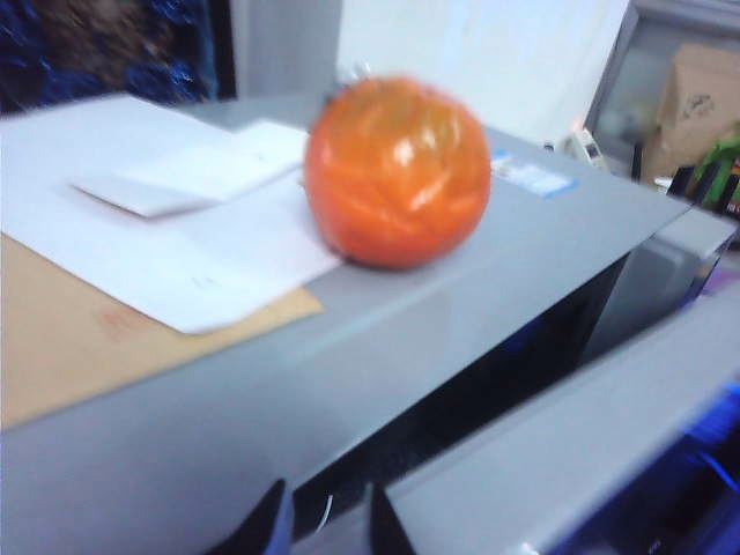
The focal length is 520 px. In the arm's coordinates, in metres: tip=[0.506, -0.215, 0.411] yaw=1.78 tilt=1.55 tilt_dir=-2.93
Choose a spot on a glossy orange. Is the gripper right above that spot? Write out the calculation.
Glossy orange: at (397, 167)
Where the gripper would land: (325, 541)
Offset right in the image ≈ 0.012 m
Offset up in the image ≈ 0.112 m
Image right, in the arm's axes = (cos(yaw), sin(yaw)) = (cos(1.78), sin(1.78)) = (-0.208, 0.978)
Image up, in the arm's axes = (-sin(yaw), cos(yaw)) = (-0.978, -0.208)
Move = offset right * image right + offset up * image up = 0.012 * (-0.208, 0.978) + 0.112 * (-0.978, -0.208) = (-0.112, -0.012) m
Target = tip + move = (0.506, -0.215) + (-0.112, -0.012) = (0.394, -0.227) m
Length of the move = sqrt((-0.112)^2 + (-0.012)^2) = 0.113 m
Lined up (within 0.02 m)? 0.113 >= 0.02, so no
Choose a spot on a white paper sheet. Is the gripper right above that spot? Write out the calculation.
White paper sheet: at (197, 271)
Where the gripper would land: (325, 541)
Offset right in the image ≈ -0.059 m
Offset up in the image ≈ 0.108 m
Image right, in the arm's axes = (cos(yaw), sin(yaw)) = (cos(1.78), sin(1.78)) = (-0.208, 0.978)
Image up, in the arm's axes = (-sin(yaw), cos(yaw)) = (-0.978, -0.208)
Move = offset right * image right + offset up * image up = -0.059 * (-0.208, 0.978) + 0.108 * (-0.978, -0.208) = (-0.093, -0.080) m
Target = tip + move = (0.506, -0.215) + (-0.093, -0.080) = (0.413, -0.295) m
Length of the move = sqrt((-0.093)^2 + (-0.080)^2) = 0.123 m
Lined up (within 0.02 m)? 0.123 >= 0.02, so no
